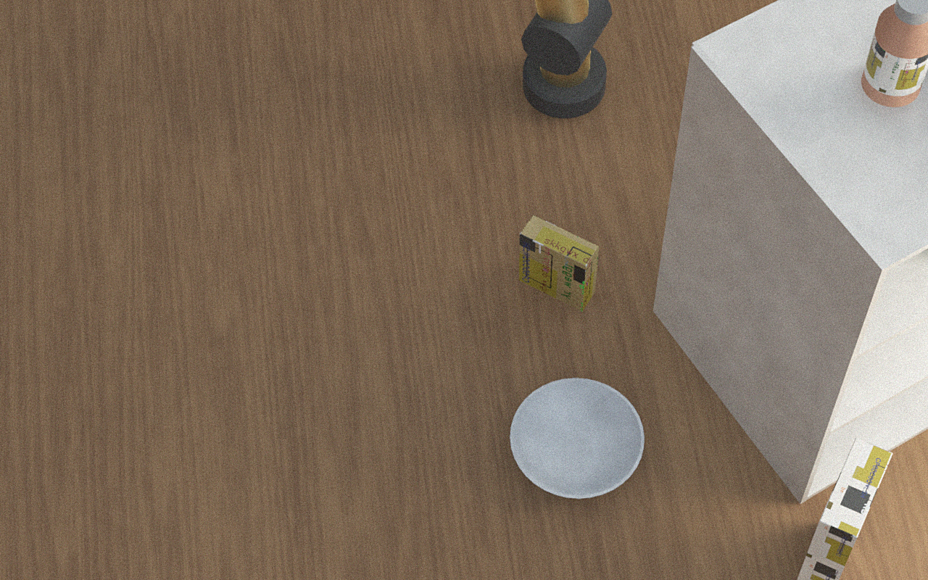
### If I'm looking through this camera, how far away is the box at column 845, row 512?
Approx. 154 cm.

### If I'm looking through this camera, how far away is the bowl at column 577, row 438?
Approx. 178 cm.

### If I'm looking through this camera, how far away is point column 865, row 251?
Approx. 138 cm.

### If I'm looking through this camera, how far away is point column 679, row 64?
Approx. 204 cm.

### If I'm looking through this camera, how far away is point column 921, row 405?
Approx. 179 cm.

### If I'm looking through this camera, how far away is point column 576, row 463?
Approx. 177 cm.

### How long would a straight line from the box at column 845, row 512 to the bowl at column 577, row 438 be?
Approx. 33 cm.

